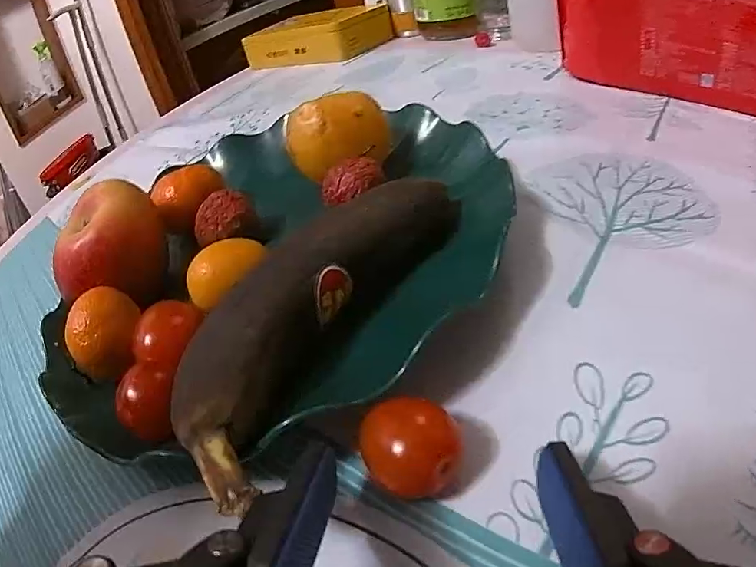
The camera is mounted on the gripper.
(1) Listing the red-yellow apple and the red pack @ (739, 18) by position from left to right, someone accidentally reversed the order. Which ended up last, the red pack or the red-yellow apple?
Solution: the red-yellow apple
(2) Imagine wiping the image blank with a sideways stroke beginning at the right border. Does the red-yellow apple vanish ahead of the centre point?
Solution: no
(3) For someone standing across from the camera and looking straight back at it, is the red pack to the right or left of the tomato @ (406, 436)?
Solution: left
